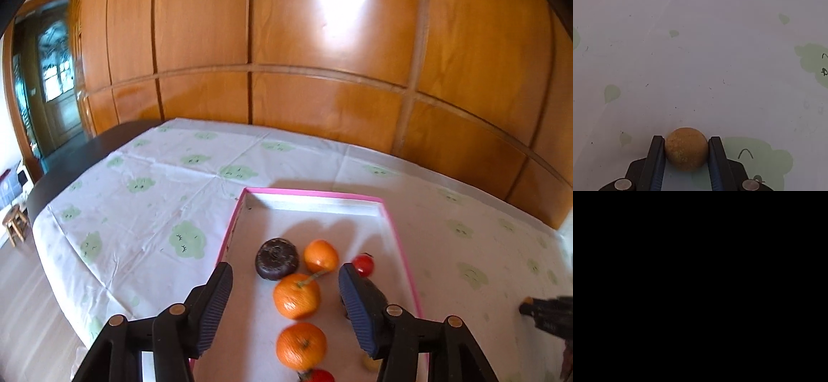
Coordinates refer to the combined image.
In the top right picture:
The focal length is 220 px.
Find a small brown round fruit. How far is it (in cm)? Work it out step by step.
Pixel: (686, 148)
Edge pixels: (686, 127), (686, 171)
Size in the image = 171 - 127 = 44 px
Actual size ≈ 2.4 cm
Depth = focal length × actual size / size in the image = 220 × 2.4 / 44 = 12.0 cm
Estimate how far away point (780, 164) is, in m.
0.124
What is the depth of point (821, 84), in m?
0.153
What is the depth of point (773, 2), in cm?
18.7
